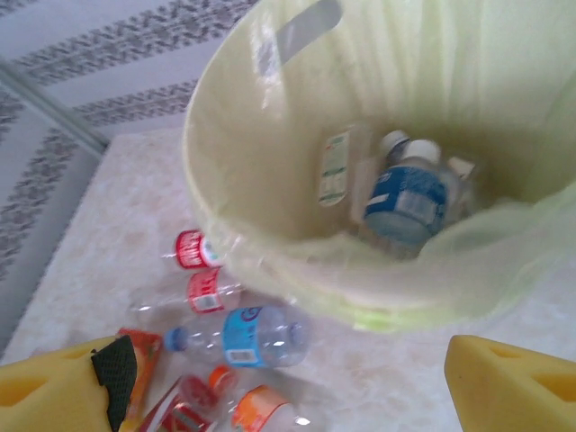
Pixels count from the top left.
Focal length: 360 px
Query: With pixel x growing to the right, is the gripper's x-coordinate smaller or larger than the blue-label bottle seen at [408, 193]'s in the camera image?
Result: smaller
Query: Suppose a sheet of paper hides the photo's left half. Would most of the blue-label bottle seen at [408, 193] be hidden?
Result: no
